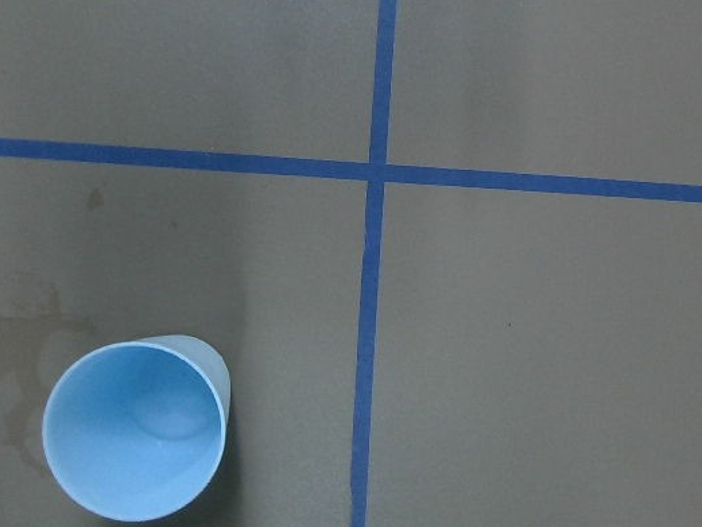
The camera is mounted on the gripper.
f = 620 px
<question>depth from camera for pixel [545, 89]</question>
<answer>about 360mm</answer>
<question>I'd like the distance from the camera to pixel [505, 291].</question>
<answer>about 365mm</answer>
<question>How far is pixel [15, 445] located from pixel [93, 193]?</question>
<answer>about 148mm</answer>
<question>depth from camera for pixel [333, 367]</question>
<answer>about 362mm</answer>
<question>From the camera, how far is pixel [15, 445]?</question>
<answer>about 358mm</answer>
